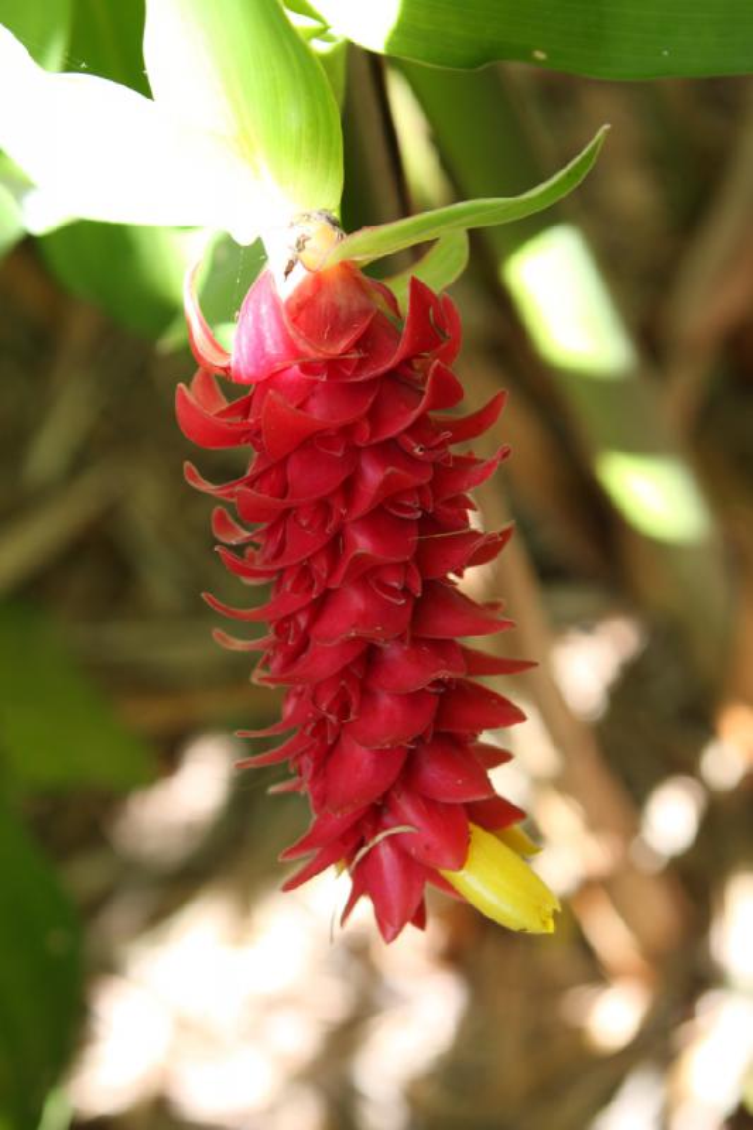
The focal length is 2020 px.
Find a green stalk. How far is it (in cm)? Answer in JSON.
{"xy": [585, 360], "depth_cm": 61.8}
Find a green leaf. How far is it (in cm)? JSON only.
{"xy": [468, 213], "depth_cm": 38.9}
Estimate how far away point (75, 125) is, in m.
0.394
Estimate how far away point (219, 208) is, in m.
0.407
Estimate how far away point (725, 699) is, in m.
0.773
